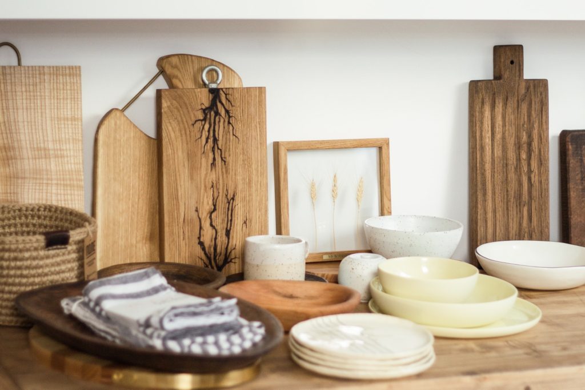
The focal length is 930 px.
Prompt: Check the photo: how much farther is the pale yellow bowl at (453, 314) than the dark wood platter at (142, 356)? No need to be exact. Reply in plain English.
Response: From the camera, the pale yellow bowl at (453, 314) is more distant than the dark wood platter at (142, 356) by 18 centimetres.

Prompt: The point at (126, 163) — depth? No need to be exact. Reply in plain English.
Response: The distance between the camera and the point at (126, 163) comes out to 164 centimetres.

Prompt: what is distance of the folded gray striped napkin at (163, 315) to the camera
No need to be exact. Reply in plain English.
Response: The photo places the folded gray striped napkin at (163, 315) at a depth of 120 centimetres.

Prompt: how far past the point at (447, 325) is the point at (84, 83), depth-wise
No need to be exact. Reply in plain English.
Response: From the camera, the point at (84, 83) is more distant than the point at (447, 325) by 29 centimetres.

Prompt: Does the gap between the lens and the speckled ceramic bowl at (413, 235) exceed 400 centimetres?
Response: No.

Prompt: Measure the pale yellow bowl at (453, 314) to the dark wood platter at (142, 356), straight line. No need to be exact. Reply in plain English.
Response: From the pale yellow bowl at (453, 314) to the dark wood platter at (142, 356) it is 46 centimetres.

Prompt: Depth estimate for the pale yellow plate at (494, 330), please. No need to be exact. Reply in plain English.
Response: Looking through the camera, the pale yellow plate at (494, 330) is about 136 centimetres away.

